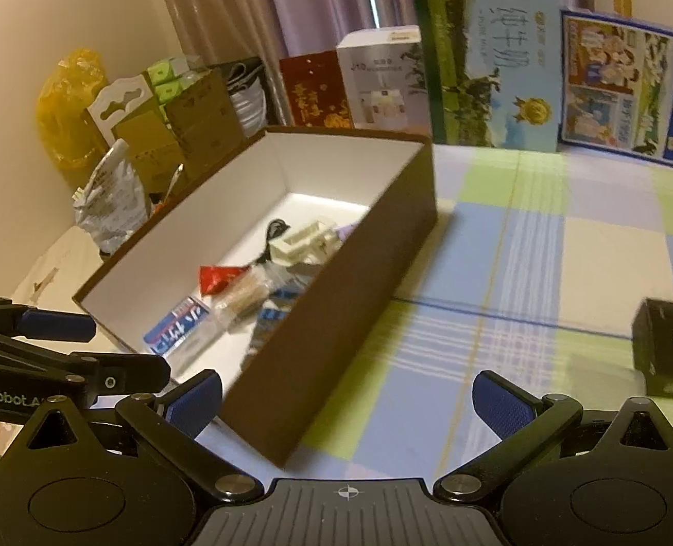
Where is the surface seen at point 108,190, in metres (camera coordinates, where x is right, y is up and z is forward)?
(-0.705, 0.256, 1.023)

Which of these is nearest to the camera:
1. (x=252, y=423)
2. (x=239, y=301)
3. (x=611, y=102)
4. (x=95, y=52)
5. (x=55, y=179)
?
(x=252, y=423)

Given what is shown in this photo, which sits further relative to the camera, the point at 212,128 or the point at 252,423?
the point at 212,128

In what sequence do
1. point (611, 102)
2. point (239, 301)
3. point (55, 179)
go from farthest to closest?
point (55, 179)
point (611, 102)
point (239, 301)

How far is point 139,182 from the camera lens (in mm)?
1095

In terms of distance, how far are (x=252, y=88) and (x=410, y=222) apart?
1326 mm

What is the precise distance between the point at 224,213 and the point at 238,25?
1.470 metres

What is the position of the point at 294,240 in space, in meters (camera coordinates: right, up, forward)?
(-0.049, 0.037, 0.441)

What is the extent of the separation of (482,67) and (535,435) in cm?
53.3

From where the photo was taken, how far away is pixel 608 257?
35.4 centimetres

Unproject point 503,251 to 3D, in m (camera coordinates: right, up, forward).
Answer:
(0.187, 0.025, 0.402)

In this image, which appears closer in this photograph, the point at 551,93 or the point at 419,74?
the point at 551,93

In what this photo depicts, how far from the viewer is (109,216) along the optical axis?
104.5cm

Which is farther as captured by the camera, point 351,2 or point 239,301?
point 351,2

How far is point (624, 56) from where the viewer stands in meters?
0.366

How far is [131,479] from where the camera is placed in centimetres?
5.2

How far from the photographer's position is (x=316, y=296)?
270 mm

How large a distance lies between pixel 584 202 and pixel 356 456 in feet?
1.362

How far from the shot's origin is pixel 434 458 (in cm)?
26.7

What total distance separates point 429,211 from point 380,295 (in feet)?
0.414

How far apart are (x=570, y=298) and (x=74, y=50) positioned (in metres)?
1.801

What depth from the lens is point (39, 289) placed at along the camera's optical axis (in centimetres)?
114.2

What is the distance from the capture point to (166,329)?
386 mm
